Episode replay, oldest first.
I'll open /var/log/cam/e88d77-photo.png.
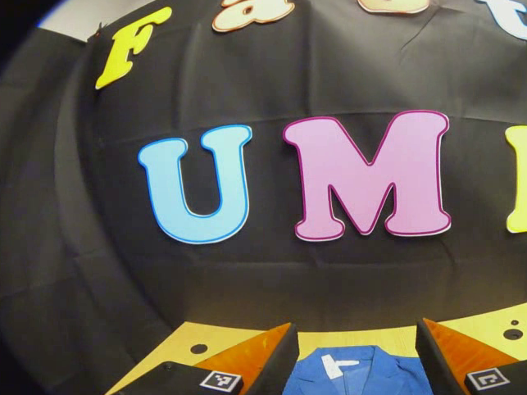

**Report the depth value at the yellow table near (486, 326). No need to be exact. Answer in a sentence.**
Along the camera's viewing axis, the yellow table near (486, 326) is 16 inches out.

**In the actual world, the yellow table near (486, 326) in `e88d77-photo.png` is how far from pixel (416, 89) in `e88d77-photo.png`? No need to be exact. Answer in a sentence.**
The Euclidean distance from the yellow table near (486, 326) in `e88d77-photo.png` to pixel (416, 89) in `e88d77-photo.png` measures 28 inches.

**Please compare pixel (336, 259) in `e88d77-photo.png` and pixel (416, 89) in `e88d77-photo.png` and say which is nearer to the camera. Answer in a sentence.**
Of pixel (336, 259) in `e88d77-photo.png` and pixel (416, 89) in `e88d77-photo.png`, the shallower in depth is pixel (416, 89) in `e88d77-photo.png`.

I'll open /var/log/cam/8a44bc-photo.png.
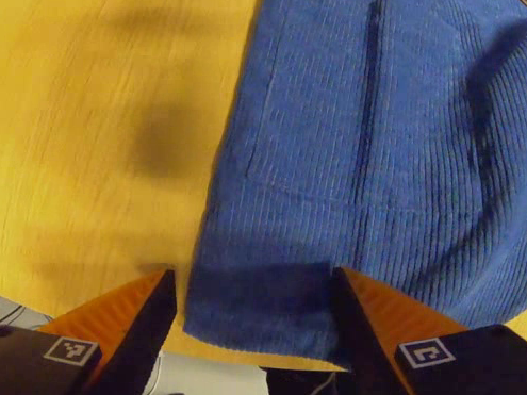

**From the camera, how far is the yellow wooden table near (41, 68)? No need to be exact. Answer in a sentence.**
The yellow wooden table near (41, 68) has a depth from the camera of 5 inches.

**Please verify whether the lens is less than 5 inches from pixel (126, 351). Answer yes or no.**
yes

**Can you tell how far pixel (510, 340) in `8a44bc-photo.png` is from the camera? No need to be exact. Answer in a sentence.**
The distance from the camera to pixel (510, 340) in `8a44bc-photo.png` is 3 inches.

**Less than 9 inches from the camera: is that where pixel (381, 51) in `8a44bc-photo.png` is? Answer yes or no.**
yes

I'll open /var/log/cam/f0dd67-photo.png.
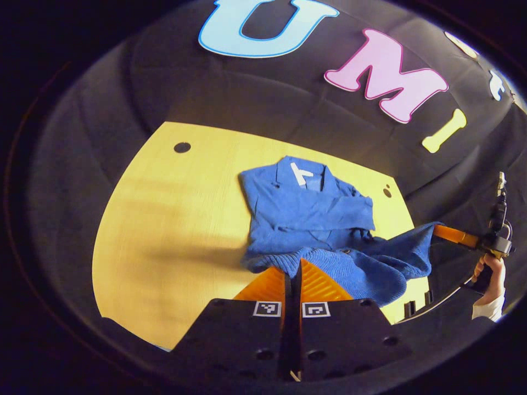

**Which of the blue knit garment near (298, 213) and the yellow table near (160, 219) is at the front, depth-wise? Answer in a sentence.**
Measured from the camera, the closer of the blue knit garment near (298, 213) and the yellow table near (160, 219) is the yellow table.

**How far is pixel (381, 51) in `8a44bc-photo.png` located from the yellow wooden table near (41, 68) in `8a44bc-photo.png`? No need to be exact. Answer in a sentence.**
From pixel (381, 51) in `8a44bc-photo.png` to the yellow wooden table near (41, 68) in `8a44bc-photo.png` it is 7 inches.

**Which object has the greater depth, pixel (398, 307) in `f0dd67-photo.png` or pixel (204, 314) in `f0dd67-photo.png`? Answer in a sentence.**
Between pixel (398, 307) in `f0dd67-photo.png` and pixel (204, 314) in `f0dd67-photo.png`, the object deeper in the scene is pixel (398, 307) in `f0dd67-photo.png`.

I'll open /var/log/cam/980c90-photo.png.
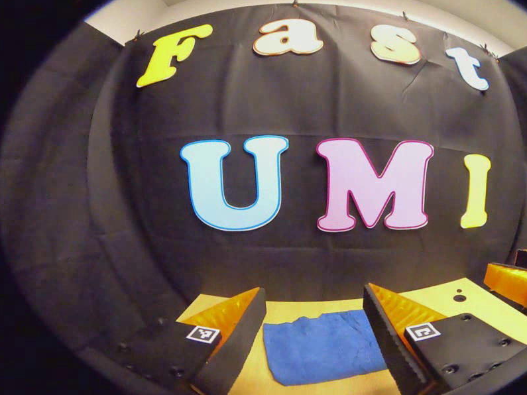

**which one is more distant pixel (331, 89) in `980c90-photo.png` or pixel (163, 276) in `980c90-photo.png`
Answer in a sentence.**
Of pixel (331, 89) in `980c90-photo.png` and pixel (163, 276) in `980c90-photo.png`, the camera is farther from pixel (163, 276) in `980c90-photo.png`.

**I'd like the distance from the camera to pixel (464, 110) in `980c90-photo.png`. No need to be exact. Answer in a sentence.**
From where the picture was taken, pixel (464, 110) in `980c90-photo.png` is about 15 inches away.

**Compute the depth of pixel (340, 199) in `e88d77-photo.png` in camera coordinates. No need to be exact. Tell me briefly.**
The scene depth at pixel (340, 199) in `e88d77-photo.png` is 22 inches.

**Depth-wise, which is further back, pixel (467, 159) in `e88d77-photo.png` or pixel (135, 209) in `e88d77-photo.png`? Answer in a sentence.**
Of the pair pixel (467, 159) in `e88d77-photo.png` and pixel (135, 209) in `e88d77-photo.png`, the one farther out is pixel (135, 209) in `e88d77-photo.png`.

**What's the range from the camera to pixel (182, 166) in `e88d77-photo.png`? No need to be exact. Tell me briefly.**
Measured from the camera, pixel (182, 166) in `e88d77-photo.png` is 26 inches away.

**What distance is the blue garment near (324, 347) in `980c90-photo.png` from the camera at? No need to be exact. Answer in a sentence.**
In camera coordinates, the blue garment near (324, 347) in `980c90-photo.png` has a depth of 17 inches.

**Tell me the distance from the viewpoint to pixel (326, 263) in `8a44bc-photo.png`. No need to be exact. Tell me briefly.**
Pixel (326, 263) in `8a44bc-photo.png` sits 6 inches from the camera.

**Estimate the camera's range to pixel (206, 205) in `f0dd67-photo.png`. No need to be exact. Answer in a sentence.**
The camera sees pixel (206, 205) in `f0dd67-photo.png` at a depth of 16 inches.

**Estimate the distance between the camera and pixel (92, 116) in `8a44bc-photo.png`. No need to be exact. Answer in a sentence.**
The distance between the lens and pixel (92, 116) in `8a44bc-photo.png` is 6 inches.

